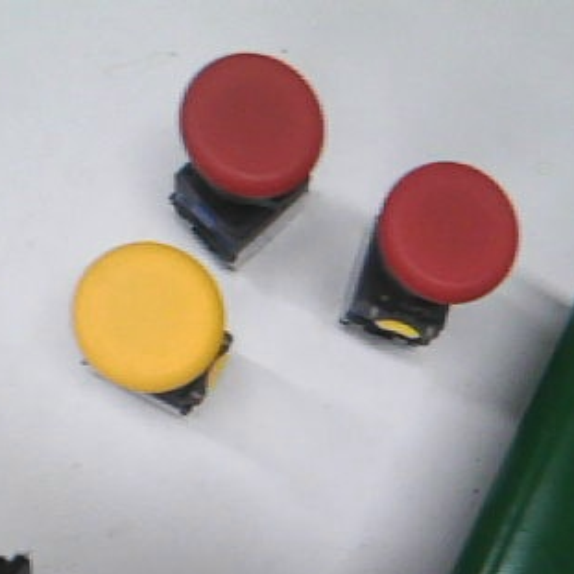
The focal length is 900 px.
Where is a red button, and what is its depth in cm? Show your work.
Location: (253, 128)
Endpoints: (251, 54), (251, 198)
Size in the image = 198 - 54 = 144 px
Real size ~ 3.9 cm
Distance = focal length * real size / size in the image = 900 * 3.9 / 144 = 24.4 cm
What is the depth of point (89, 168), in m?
0.308
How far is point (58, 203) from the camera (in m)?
0.305
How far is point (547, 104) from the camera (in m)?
0.332
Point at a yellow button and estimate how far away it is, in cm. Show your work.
Location: (146, 312)
Endpoints: (72, 317), (224, 317)
Size in the image = 224 - 72 = 152 px
Real size ~ 3.8 cm
Distance = focal length * real size / size in the image = 900 * 3.8 / 152 = 22.5 cm
